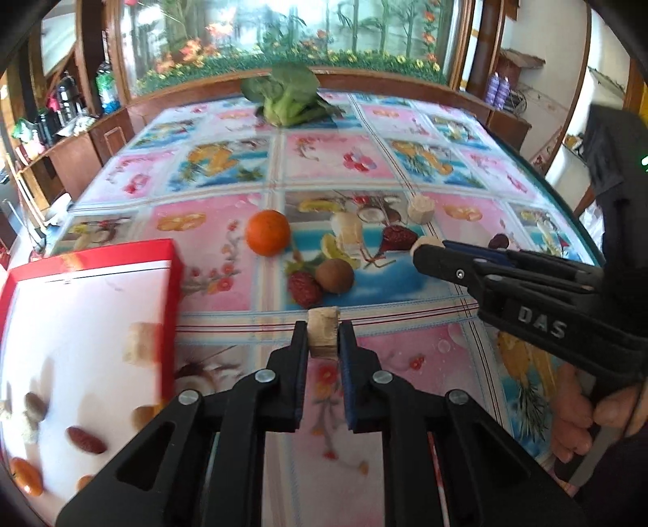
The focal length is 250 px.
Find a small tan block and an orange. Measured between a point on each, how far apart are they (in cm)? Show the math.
Small tan block: pixel (323, 329), depth ≈ 11.1 cm
Orange: pixel (268, 232), depth ≈ 16.5 cm
Gap in the image plane ≈ 6.3 cm
Depth gap = 16.5 - 11.1 = 5.4 cm
Total distance = √(gap in the image plane² + depth gap²) = √(6.3² + 5.4²) = 8.3 cm
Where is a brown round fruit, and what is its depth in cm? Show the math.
Location: (334, 275)
Edges: (314, 276), (354, 276)
Apparent size = 354 - 314 = 40 px
Physical size ≈ 2.5 cm
Depth = focal length × physical size / apparent size = 250 × 2.5 / 40 = 15.6 cm
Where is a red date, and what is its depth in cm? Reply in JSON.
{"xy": [305, 288], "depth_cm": 15.3}
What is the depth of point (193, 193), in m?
0.230
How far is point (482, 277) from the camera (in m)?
0.095
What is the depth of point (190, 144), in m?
0.307
